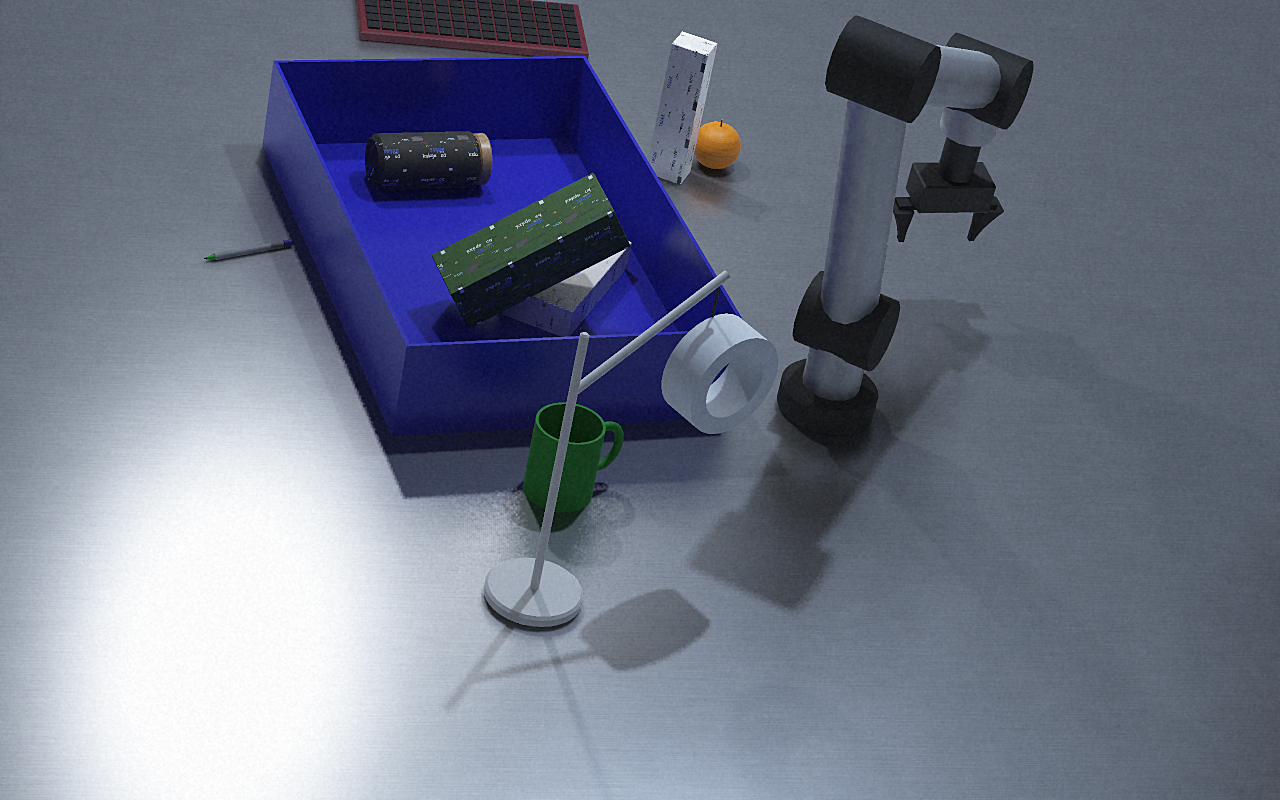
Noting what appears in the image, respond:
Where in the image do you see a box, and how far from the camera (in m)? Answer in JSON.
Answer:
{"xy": [531, 250], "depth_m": 3.940}

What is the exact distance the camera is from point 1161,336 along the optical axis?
4.25m

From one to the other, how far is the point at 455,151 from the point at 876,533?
0.76 meters

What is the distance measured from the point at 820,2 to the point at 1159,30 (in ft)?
1.64

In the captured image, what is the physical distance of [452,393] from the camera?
3.79 m

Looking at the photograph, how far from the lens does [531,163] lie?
4320mm

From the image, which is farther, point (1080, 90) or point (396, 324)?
point (1080, 90)

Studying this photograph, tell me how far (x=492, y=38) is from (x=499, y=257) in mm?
665

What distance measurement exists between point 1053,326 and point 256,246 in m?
0.97

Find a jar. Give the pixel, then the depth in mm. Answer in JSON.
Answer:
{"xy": [428, 160], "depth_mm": 4181}

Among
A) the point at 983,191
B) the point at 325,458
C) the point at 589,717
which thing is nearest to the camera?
the point at 589,717

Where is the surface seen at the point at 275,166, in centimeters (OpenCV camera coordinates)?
(-44.0, -28.2, 419.8)

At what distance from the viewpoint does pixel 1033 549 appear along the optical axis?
383.8cm

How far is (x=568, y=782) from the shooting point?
3383mm

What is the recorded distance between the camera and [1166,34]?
16.135ft

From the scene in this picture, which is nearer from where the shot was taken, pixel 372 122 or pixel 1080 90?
pixel 372 122

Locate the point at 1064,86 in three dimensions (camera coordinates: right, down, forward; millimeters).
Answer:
(579, -427, 4737)

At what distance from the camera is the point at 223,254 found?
402.5 cm

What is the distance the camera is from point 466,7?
459.0 centimetres
